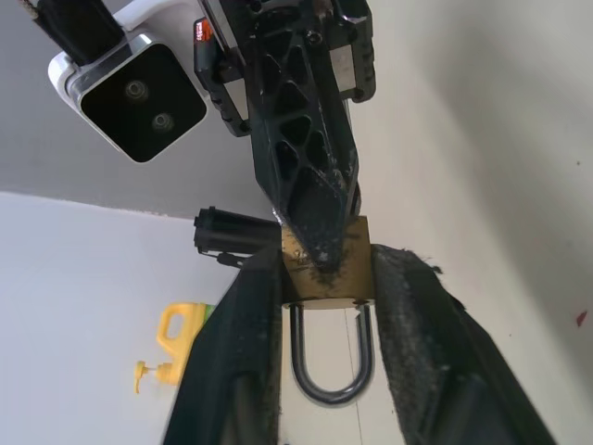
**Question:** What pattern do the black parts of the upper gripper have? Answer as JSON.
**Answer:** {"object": "upper black gripper", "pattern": "lattice of rounded triangular recesses"}

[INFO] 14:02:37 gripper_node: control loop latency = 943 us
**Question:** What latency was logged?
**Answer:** 943 us

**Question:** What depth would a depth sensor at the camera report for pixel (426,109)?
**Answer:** 26.2 centimetres, roughly.

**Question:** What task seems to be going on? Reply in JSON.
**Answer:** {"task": "a robot gripper is holding a padlock"}

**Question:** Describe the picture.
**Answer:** A black robot gripper holds a brass-coloured padlock above a pale surface, with another robot arm, a black cylindrical object and a yellow toy-like object in the background.

